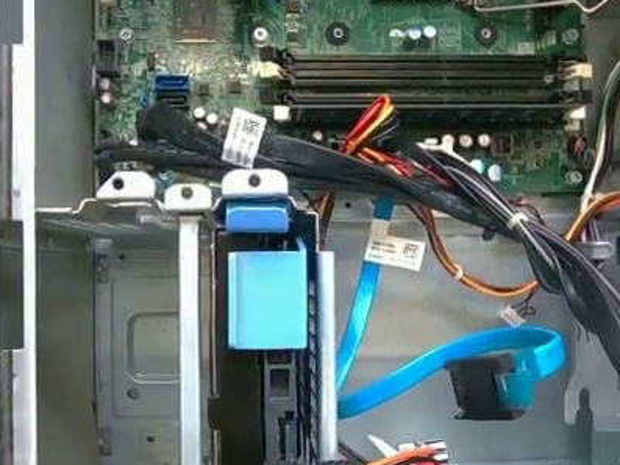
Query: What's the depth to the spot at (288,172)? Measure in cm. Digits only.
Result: 23.7
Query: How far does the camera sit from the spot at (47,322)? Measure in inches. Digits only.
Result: 9.1
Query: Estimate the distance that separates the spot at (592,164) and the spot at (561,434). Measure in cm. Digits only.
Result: 14.1
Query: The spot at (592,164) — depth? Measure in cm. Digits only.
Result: 31.7
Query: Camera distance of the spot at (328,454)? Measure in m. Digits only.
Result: 0.172
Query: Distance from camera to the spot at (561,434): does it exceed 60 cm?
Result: no
